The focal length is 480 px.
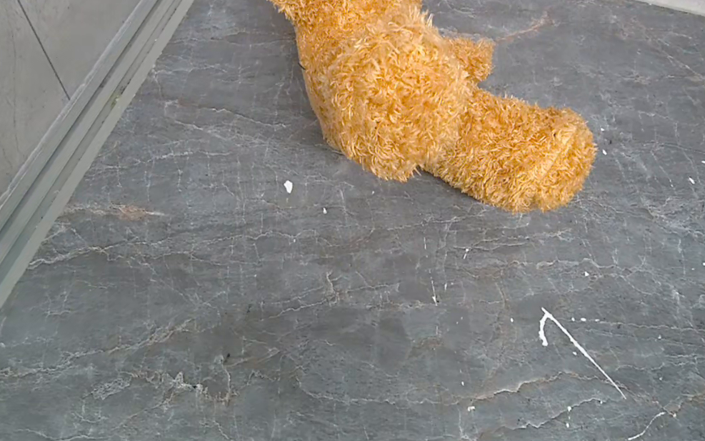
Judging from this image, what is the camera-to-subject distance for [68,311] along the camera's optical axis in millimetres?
297

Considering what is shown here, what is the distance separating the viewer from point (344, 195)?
35.8 cm

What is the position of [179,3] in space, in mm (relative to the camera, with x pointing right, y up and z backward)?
(-164, 191, -452)

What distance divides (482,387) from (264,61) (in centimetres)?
30.3

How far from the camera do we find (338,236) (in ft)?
1.117

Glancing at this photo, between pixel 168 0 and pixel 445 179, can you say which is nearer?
pixel 445 179

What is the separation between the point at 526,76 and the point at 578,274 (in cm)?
18.4

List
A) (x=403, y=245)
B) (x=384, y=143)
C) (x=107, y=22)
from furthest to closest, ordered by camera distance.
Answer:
(x=107, y=22) → (x=403, y=245) → (x=384, y=143)

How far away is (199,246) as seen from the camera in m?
0.327

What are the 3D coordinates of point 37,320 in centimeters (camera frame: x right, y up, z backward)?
(-19.7, -5.9, -29.3)

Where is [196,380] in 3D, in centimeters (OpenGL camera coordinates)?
(-9.4, -9.0, -28.3)

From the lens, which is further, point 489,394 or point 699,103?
point 699,103

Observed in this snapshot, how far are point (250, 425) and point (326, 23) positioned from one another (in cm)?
24.0

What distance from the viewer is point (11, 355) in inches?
11.06

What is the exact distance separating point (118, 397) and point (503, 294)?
25.3cm

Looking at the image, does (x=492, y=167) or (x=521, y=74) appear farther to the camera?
(x=521, y=74)

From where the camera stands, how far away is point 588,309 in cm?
33.0

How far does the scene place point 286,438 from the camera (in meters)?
0.272

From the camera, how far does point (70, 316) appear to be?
0.296 metres

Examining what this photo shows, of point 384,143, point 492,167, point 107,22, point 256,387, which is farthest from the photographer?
point 107,22

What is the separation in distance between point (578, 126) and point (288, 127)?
8.27 inches

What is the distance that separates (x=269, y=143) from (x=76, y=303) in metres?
0.172

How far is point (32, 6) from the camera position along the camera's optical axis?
1.242ft
